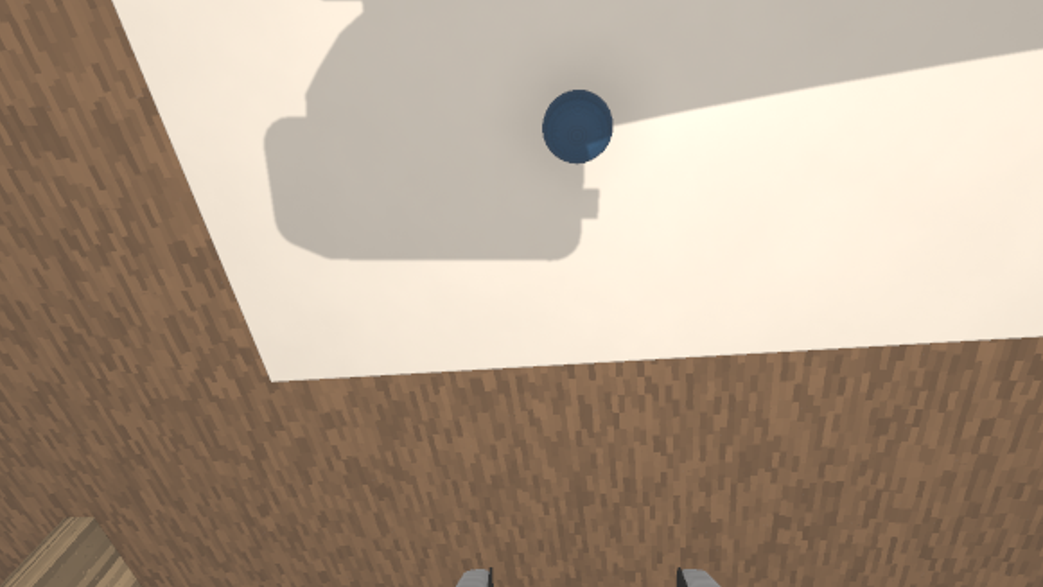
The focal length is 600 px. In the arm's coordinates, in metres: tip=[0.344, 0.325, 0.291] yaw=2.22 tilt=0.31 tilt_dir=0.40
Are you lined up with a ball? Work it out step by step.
Ball: at (577, 126)
Spot straight below the gripper: (584, 170)
Gap right in the image ≈ -0.006 m
Gap up in the image ≈ 0.037 m
Image right, in the arm's axes = (cos(yaw), sin(yaw)) = (cos(2.22), sin(2.22)) = (-0.605, 0.797)
Image up, in the arm's axes = (-sin(yaw), cos(yaw)) = (-0.797, -0.605)
Move = gap right · image right + gap up · image up = -0.006 · (-0.605, 0.797) + 0.037 · (-0.797, -0.605) = (-0.026, -0.027) m
New position = tip + move = (0.344, 0.325) + (-0.026, -0.027) = (0.318, 0.298) m
Length of the move = √((-0.026)² + (-0.027)²) = 0.037 m
Lined up (within 0.02 m)? 0.037 ≥ 0.02, so no
